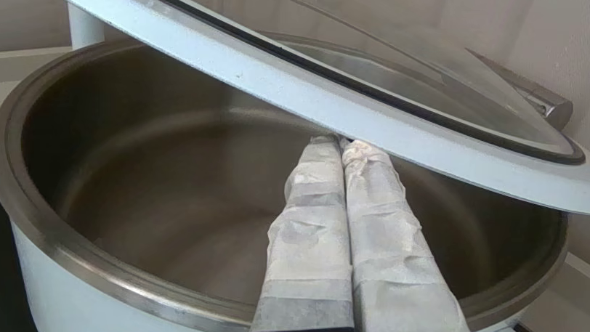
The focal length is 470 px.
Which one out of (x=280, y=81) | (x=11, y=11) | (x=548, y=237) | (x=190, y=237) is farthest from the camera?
(x=11, y=11)

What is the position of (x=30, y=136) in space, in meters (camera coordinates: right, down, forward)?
(-0.148, -0.016, 0.264)

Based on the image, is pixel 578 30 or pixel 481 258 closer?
pixel 481 258

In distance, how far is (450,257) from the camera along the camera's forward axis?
0.323m

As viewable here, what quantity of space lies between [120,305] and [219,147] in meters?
0.254

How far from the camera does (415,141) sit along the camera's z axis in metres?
0.131

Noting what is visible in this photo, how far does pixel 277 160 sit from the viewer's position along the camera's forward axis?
1.378 feet

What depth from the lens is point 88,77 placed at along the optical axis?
1.101 feet

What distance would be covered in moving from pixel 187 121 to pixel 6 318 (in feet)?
0.693

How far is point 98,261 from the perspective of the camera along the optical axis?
0.553 ft

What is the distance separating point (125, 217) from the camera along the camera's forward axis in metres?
0.343

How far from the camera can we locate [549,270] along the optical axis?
0.203 meters

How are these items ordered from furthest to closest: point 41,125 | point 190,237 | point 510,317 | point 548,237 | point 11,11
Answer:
point 11,11
point 190,237
point 41,125
point 548,237
point 510,317

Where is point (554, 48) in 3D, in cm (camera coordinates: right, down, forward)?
(21.0, -9.5, 37.2)

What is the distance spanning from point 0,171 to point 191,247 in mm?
150

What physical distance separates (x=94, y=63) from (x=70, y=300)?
203 millimetres

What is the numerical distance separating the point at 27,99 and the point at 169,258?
0.436 ft

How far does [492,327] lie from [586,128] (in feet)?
0.834

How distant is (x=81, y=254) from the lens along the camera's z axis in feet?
0.561

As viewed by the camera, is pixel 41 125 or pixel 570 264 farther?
pixel 570 264

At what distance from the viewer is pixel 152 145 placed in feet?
1.302

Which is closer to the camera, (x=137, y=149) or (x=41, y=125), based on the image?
(x=41, y=125)

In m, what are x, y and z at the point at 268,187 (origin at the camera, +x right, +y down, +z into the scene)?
(-0.022, 0.019, 0.398)
